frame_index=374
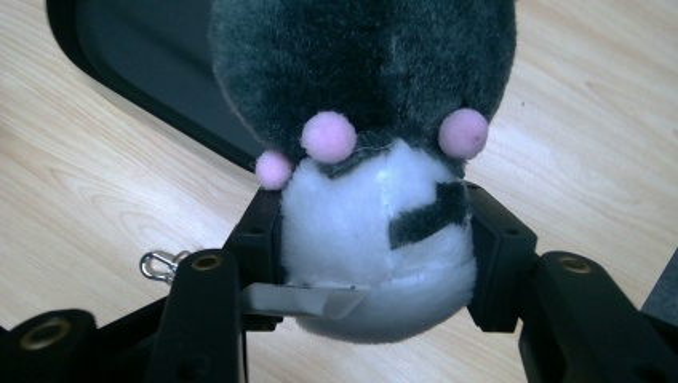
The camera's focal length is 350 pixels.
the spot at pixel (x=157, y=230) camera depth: 0.294m
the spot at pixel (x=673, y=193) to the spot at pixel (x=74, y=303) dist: 0.497m
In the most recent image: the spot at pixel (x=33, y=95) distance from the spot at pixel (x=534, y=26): 0.431m
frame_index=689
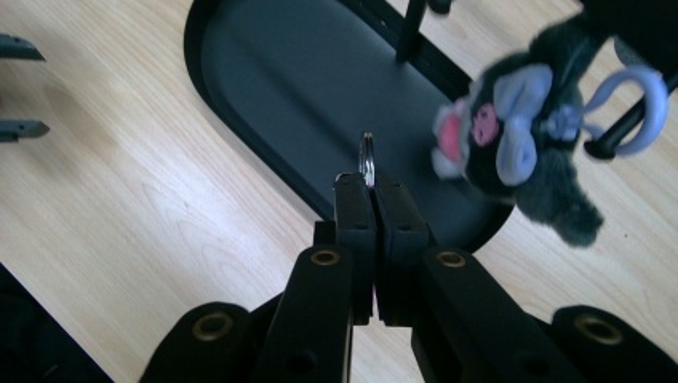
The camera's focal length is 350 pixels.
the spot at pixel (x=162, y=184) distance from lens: 0.300m
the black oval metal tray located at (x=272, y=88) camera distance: 0.296m
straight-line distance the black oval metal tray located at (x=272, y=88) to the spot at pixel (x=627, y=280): 0.329m
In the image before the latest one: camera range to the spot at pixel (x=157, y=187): 0.295m
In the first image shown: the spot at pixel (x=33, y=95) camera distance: 0.305m
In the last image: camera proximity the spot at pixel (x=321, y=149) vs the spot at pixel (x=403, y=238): the spot at pixel (x=403, y=238)
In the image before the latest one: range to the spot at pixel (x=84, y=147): 0.301m
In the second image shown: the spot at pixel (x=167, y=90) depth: 0.303m
